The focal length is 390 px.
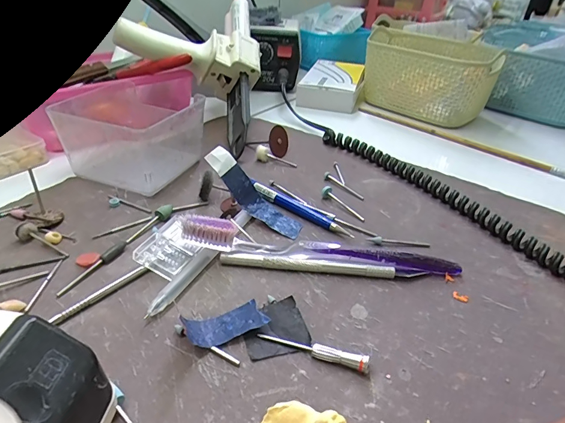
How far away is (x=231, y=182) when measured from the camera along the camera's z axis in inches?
11.42

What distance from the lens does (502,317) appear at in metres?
0.23

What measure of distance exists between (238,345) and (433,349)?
107 mm

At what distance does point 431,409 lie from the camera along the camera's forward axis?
0.18 meters

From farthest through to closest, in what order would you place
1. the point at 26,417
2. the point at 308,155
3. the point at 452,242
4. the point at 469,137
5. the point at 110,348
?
the point at 469,137
the point at 308,155
the point at 452,242
the point at 110,348
the point at 26,417

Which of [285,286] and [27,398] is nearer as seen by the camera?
[27,398]

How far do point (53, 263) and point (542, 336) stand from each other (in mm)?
302

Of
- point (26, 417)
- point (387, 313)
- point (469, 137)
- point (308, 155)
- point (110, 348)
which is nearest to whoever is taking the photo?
point (26, 417)

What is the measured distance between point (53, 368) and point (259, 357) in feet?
0.33

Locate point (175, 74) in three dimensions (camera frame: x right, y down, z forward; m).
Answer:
(-0.114, -0.146, 0.412)

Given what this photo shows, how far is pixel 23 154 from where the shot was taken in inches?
13.59

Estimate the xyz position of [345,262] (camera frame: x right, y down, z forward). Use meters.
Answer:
(0.042, 0.034, 0.258)

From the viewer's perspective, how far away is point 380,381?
0.19 m

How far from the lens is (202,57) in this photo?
399 millimetres

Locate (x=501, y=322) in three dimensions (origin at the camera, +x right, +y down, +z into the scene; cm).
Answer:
(13.1, 6.6, 23.1)

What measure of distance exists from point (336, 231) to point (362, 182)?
8.6cm

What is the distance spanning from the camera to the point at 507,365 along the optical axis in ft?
0.68

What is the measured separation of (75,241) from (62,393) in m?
0.16

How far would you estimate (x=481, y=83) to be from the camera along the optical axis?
0.45 metres

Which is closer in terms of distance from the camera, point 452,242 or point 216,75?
point 452,242

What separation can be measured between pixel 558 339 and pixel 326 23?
64.6 cm

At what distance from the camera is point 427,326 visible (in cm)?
22.5

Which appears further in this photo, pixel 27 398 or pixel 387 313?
pixel 387 313
